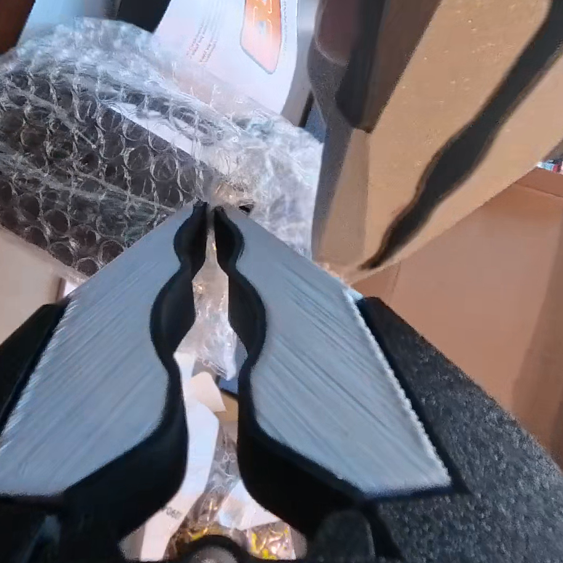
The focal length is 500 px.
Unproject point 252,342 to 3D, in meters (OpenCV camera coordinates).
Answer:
(-0.007, 0.013, 0.105)

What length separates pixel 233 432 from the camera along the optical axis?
400 millimetres

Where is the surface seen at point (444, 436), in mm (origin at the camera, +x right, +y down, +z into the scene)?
(22, 22, 76)

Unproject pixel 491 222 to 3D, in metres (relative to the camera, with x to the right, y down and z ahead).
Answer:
(0.241, -0.071, 0.619)

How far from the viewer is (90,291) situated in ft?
0.312

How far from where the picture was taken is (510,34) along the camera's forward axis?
10.1 cm

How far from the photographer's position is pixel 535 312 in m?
0.613

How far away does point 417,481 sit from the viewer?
0.069 m

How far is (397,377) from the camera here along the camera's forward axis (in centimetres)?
8.4

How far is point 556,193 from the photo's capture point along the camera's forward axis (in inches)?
24.54

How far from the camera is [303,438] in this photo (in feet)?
0.238

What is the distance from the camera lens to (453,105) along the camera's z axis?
0.362ft
